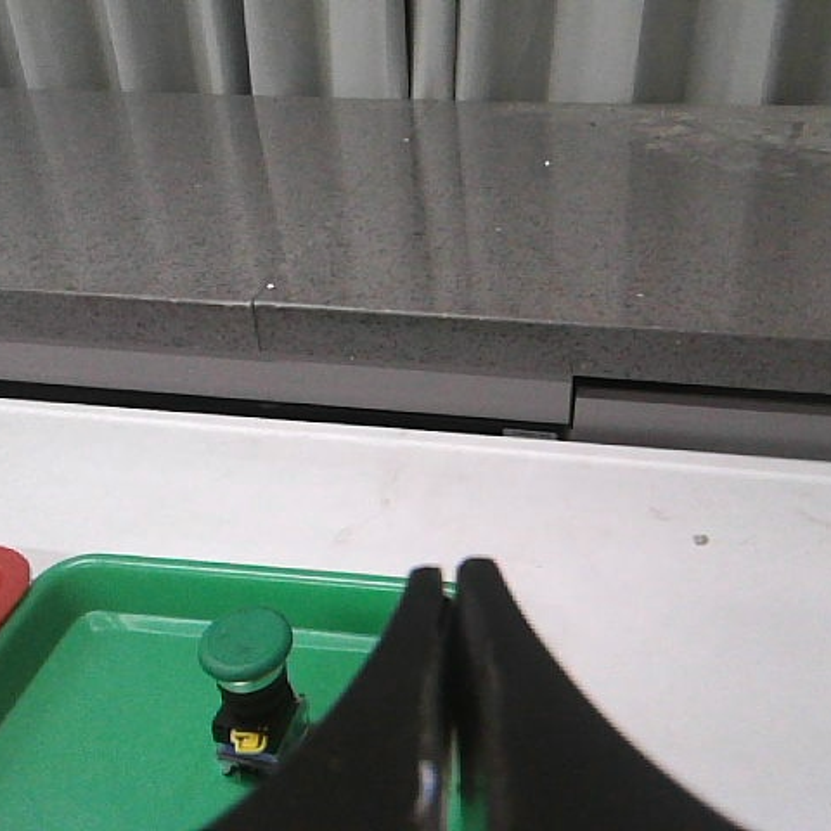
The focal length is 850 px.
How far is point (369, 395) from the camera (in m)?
0.63
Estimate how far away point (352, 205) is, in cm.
76.6
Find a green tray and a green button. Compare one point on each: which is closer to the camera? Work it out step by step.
Green tray: pixel (73, 726), depth ~ 41.7 cm
Green button: pixel (246, 644), depth ~ 35.9 cm
Compare the depths: 35.9 < 41.7
Answer: green button
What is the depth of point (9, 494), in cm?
57.3
